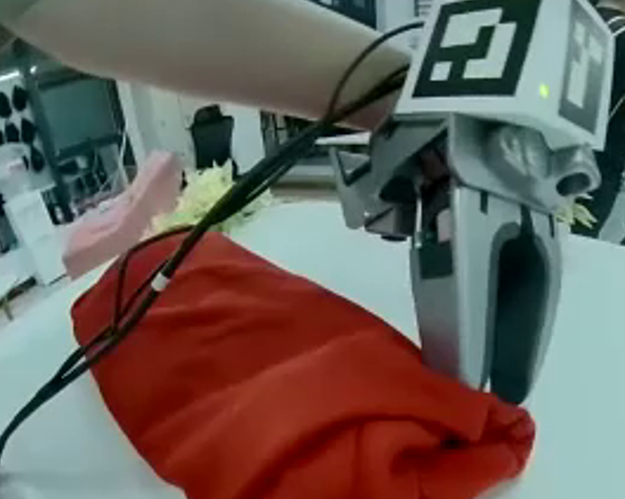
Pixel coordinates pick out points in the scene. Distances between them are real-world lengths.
Question: How far from the spot at pixel column 195, row 117 is the spot at pixel column 76, row 218?
Answer: 1.6 metres.

Question: How far from the spot at pixel column 84, row 273 is the spot at pixel column 552, row 481?
Answer: 2.0 metres.

Question: How far from the spot at pixel column 491, row 287 is the spot at pixel column 119, row 114?
Answer: 4.9 metres.

Question: How far into the scene is the spot at pixel column 195, row 117, counting from the camera?
Answer: 4.0 metres.

